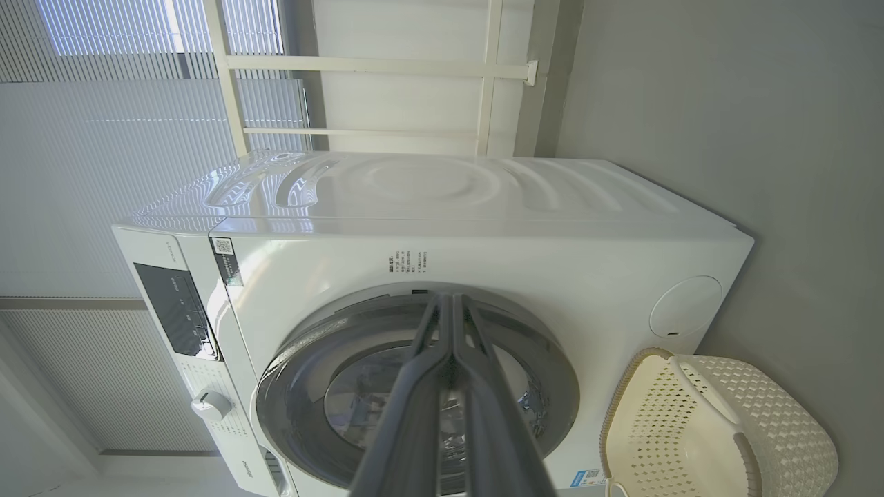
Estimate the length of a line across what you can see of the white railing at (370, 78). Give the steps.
Actual span ~ 94.2 cm
Endpoints: (219, 78), (534, 78)
Span in pixels = 534 - 219 = 315 px
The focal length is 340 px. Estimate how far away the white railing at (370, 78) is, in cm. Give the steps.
Distance = focal length * actual span / span in pixels = 340 * 94.2 / 315 = 101.7 cm
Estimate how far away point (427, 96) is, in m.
1.110
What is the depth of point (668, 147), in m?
0.601
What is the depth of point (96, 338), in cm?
159.4
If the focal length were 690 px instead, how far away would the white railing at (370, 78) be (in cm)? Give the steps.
Distance = focal length * actual span / span in pixels = 690 * 94.2 / 315 = 206.3 cm
